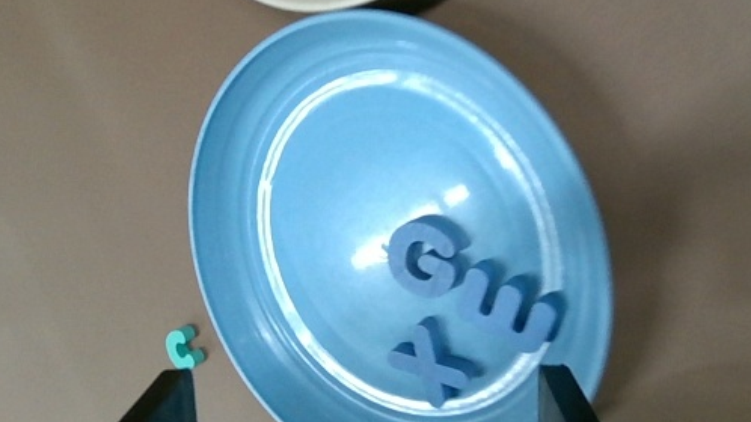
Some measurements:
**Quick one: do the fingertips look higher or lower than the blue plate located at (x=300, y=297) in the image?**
The fingertips are lower in the image.

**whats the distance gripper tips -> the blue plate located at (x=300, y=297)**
About 4.9 inches from the blue plate.

